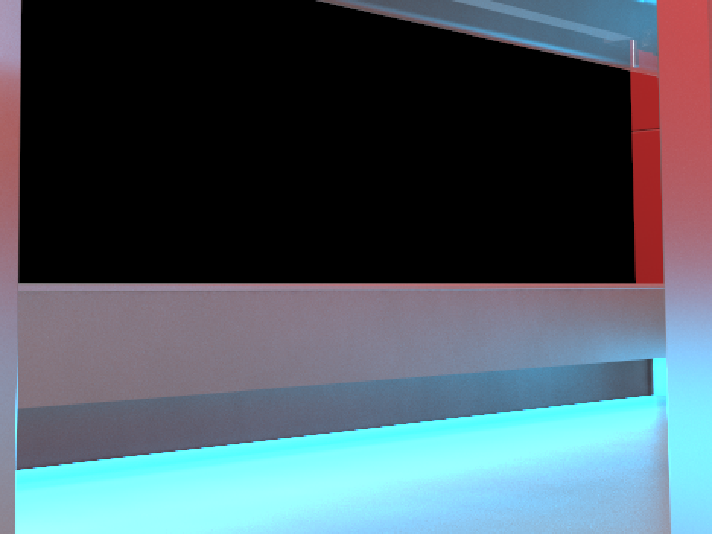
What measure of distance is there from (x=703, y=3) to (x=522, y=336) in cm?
194

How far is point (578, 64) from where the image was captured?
4.00 meters

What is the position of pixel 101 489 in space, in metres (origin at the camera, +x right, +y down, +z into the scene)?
(-0.31, 0.27, 1.70)

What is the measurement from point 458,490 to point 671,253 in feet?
3.63

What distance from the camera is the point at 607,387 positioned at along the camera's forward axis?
9.80 ft

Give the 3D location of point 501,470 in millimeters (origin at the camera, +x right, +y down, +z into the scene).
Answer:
(192, 268, 1782)

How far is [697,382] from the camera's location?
52 cm

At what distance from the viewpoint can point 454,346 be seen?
2.30 m

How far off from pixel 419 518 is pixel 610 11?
0.57 metres

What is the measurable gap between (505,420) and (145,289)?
0.92m

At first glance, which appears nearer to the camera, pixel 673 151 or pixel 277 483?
pixel 673 151

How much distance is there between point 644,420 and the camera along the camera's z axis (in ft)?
8.07

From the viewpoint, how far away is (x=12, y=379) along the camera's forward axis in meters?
0.90

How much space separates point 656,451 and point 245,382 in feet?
1.99

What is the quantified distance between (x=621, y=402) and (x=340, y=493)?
4.70 feet

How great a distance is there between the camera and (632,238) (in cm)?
418

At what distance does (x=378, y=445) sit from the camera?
2142 millimetres

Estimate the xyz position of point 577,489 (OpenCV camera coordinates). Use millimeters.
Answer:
(262, 262, 1594)

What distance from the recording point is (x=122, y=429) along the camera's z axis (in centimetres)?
206
